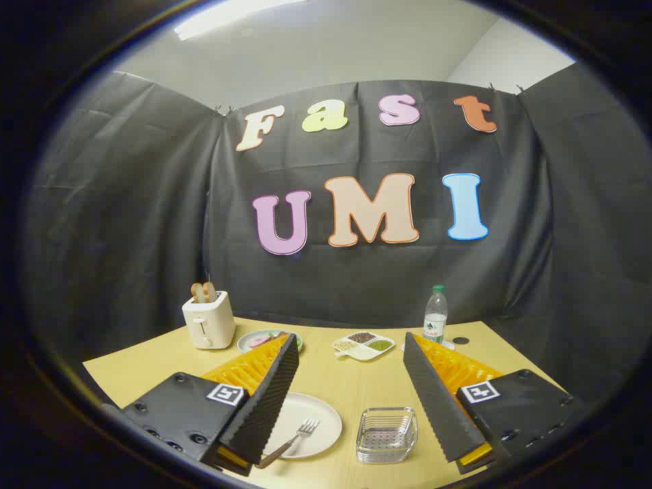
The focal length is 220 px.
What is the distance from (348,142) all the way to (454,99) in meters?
0.623

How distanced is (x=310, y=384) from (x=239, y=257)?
32.20 inches

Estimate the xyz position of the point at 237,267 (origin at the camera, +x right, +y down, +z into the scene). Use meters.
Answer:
(-0.460, 0.132, 1.081)

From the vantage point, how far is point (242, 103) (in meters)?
1.156

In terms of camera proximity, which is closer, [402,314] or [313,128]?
[402,314]

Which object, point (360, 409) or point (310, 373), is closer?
point (360, 409)

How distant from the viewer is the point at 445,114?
752mm

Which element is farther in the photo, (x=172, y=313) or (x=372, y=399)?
(x=172, y=313)

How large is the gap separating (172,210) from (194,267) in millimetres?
393

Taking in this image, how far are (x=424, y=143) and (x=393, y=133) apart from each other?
0.148 meters

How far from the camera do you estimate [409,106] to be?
80.7 cm

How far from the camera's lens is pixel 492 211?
0.706m

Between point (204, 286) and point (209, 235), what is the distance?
1.720 ft

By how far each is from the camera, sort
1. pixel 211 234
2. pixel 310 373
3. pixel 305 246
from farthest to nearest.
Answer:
pixel 211 234, pixel 305 246, pixel 310 373

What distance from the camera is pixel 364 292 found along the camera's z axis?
2.895 feet

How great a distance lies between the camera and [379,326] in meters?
0.894

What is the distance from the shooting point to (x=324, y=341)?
27.83 inches

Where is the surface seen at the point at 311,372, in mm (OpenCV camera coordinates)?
(-50, 378, 489)

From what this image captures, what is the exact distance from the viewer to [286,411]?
31.0 centimetres

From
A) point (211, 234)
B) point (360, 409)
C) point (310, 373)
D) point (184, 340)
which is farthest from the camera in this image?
point (211, 234)

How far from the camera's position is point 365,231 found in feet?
2.880

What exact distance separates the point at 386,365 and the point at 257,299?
74.9 cm

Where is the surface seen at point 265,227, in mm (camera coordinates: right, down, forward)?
(-285, -91, 1026)
